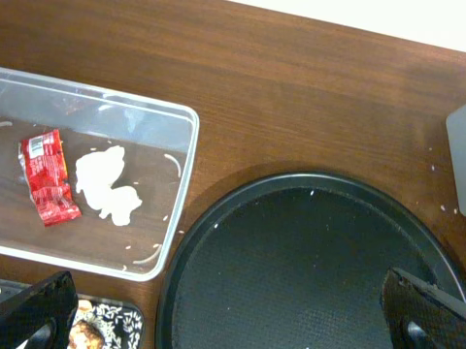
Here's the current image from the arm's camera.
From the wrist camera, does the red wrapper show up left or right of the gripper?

left

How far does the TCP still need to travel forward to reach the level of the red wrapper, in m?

0.289 meters

